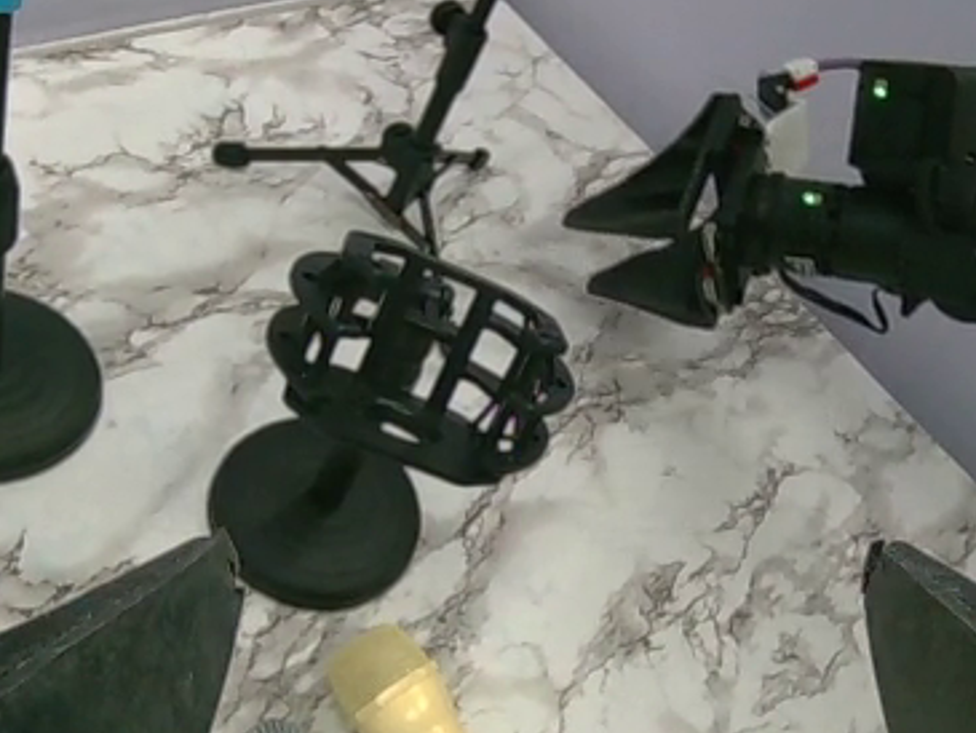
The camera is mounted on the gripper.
In image coordinates, is the end effector's position left of the cream microphone @ (391, 691)? (yes/no)
no
Can you tell me whether moving the gripper 280 mm forward would bring its fingertips beyond the cream microphone @ (391, 691)? (yes/no)
yes
